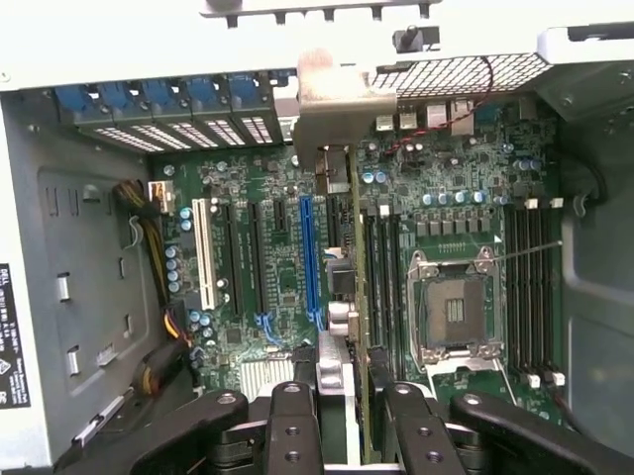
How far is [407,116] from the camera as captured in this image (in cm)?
29.1

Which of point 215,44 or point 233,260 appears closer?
point 215,44

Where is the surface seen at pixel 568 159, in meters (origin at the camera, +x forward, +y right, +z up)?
(0.302, 0.198, 0.065)

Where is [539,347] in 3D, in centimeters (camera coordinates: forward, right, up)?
(32.2, 18.7, -8.8)

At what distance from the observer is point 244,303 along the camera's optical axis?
1.031ft

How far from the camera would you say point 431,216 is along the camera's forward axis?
1.027 ft

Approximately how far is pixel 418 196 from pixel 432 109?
6.7 cm

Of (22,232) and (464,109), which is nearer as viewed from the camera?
(22,232)

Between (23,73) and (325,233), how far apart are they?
0.209 m

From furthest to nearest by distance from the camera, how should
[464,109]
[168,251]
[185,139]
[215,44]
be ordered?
[168,251] → [464,109] → [185,139] → [215,44]

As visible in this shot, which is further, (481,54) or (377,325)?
(377,325)

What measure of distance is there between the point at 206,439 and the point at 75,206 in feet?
0.552

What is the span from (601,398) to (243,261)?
29.0 centimetres

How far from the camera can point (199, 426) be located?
88mm

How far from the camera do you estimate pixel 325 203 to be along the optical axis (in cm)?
30.9

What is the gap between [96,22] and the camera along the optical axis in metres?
0.311

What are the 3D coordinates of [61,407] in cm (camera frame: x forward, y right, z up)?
(18.4, -12.1, -7.9)

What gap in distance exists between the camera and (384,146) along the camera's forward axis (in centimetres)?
30.8

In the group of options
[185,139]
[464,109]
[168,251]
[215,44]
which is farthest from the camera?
[168,251]

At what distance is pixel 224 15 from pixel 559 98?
0.258 meters

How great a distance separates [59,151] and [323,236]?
183 millimetres

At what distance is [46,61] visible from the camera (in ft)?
0.500

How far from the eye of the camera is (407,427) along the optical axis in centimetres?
8.5
